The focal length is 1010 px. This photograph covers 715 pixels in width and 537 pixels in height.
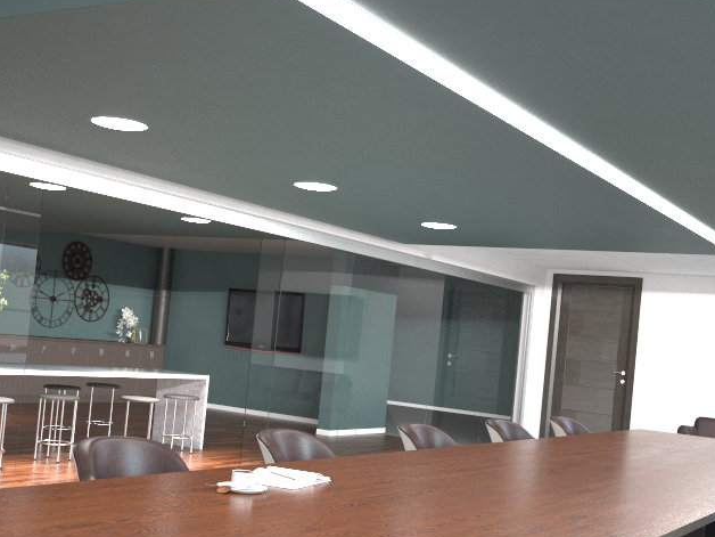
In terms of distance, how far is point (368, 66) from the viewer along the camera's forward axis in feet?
10.6

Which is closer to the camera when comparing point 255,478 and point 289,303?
point 255,478

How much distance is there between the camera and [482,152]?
443 centimetres

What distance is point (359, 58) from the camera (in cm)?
314

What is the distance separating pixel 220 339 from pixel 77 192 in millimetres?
7143

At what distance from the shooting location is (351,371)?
8.41 m

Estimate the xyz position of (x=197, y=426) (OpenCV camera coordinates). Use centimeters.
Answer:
(-151, 149, 943)

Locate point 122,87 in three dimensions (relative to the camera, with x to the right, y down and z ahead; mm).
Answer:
(-886, -680, 3824)

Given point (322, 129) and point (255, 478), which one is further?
point (322, 129)

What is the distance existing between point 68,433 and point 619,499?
7230mm

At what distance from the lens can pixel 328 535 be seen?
236 cm

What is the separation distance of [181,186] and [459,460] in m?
2.98

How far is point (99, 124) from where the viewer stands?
457 centimetres

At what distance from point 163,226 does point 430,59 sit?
6.57 m

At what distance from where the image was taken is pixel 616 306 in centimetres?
1139

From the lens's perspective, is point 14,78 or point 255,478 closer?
point 255,478

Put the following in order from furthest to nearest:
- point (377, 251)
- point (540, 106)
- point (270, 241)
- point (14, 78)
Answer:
point (377, 251) > point (270, 241) > point (14, 78) > point (540, 106)

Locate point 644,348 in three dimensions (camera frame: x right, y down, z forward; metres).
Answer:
(3.16, 0.88, 11.13)

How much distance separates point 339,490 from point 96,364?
10.8 m

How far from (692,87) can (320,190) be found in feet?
10.5

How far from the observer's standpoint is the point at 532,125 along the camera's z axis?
12.4 feet

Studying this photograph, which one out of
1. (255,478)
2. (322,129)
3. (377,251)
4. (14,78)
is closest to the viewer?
(255,478)

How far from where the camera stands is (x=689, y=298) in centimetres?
1095
